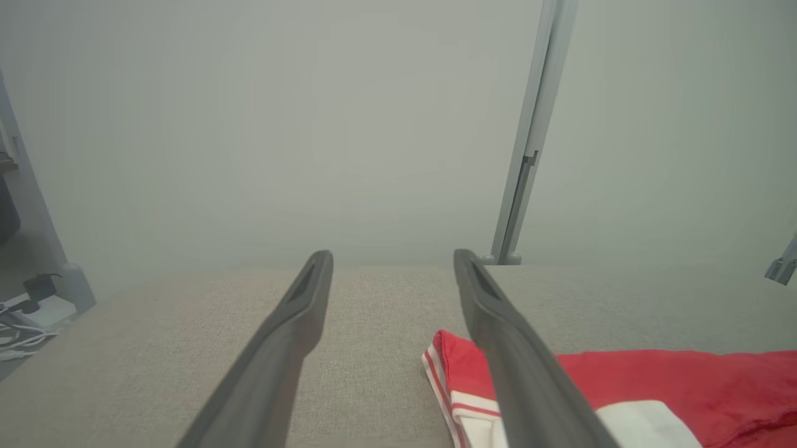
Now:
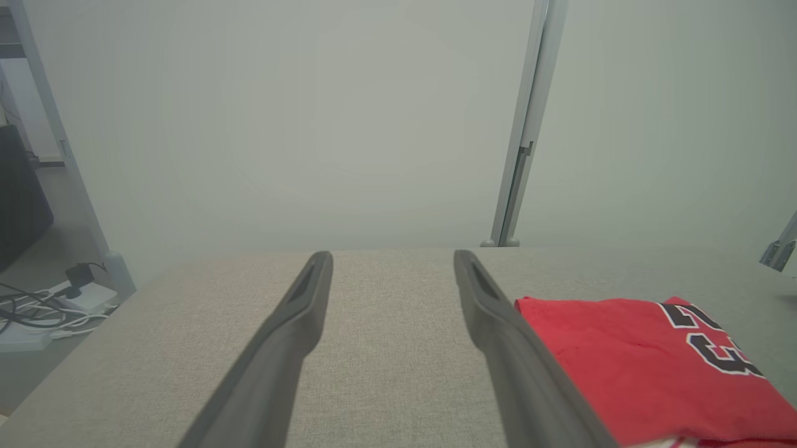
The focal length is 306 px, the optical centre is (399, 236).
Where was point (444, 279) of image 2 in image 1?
[450, 305]
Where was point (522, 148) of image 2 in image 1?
[526, 157]
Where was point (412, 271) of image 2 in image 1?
[411, 295]
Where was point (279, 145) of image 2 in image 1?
[261, 148]
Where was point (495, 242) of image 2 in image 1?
[496, 259]
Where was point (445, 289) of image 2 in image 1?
[452, 319]
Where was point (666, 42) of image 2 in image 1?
[676, 50]
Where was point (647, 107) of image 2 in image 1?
[655, 117]
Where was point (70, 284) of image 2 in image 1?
[28, 297]
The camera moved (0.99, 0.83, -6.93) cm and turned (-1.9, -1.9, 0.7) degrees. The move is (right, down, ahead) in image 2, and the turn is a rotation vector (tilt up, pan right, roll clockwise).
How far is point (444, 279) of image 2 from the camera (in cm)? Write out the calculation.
Same point in image 1: (450, 305)
Lens distortion: small
With the camera's turn undone = (450, 305) rotated by (1.9, 1.9, -0.7) degrees = (461, 294)
Shift in x = 461 − 444 = 17 px
Pixels from centre = 461 − 399 = 62 px
Depth = (focal length × move right − pixels from centre × move ahead) / shift = (306 × 0.99 − 62 × (-6.93)) / 17 = (302.94 − (-429.66)) / 17 = 732.6 / 17 = 43.1 cm
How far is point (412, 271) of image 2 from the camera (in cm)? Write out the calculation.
Same point in image 1: (411, 295)
Lens distortion: small
With the camera's turn undone = (411, 295) rotated by (1.9, 1.9, -0.7) degrees = (422, 284)
Shift in y = 284 − 271 = 13 px
Pixels from centre = 284 − 236 = 48 px
Depth = (focal length × move down − pixels from centre × move ahead) / shift = (306 × 0.83 − 48 × (-6.93)) / 13 = (253.98 − (-332.64)) / 13 = 586.62 / 13 = 45.1 cm
